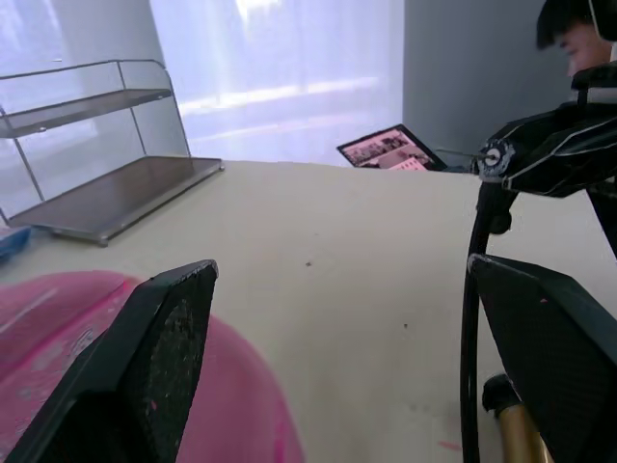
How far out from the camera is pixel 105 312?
167 millimetres

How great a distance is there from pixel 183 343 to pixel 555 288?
2.83 inches

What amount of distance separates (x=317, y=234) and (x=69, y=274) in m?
0.307

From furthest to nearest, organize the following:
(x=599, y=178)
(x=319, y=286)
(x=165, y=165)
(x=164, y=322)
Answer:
(x=165, y=165) > (x=319, y=286) > (x=599, y=178) > (x=164, y=322)

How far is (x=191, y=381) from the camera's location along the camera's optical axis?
79 millimetres

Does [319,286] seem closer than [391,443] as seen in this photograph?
No

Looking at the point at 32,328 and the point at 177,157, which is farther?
the point at 177,157

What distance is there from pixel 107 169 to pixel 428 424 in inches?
28.72

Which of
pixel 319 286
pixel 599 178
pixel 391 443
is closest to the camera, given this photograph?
pixel 599 178

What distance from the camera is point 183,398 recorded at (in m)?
0.074

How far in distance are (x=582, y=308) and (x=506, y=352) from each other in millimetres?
23

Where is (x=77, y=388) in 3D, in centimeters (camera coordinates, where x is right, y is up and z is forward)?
(-3.3, -2.3, 5.5)

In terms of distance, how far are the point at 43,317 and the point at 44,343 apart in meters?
0.010

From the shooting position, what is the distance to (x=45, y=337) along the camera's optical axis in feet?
0.495

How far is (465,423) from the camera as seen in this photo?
16.9 cm

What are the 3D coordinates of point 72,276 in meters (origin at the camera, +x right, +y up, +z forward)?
(-0.105, -0.020, 0.169)

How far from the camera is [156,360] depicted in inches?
2.51

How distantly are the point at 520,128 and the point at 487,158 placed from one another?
0.027 meters

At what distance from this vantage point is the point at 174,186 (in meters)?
0.614

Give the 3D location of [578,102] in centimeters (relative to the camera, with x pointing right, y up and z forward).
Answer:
(11.9, 5.7, 16.6)

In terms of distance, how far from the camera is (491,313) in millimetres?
91

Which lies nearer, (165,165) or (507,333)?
(507,333)

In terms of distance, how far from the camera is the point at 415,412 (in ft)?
0.787
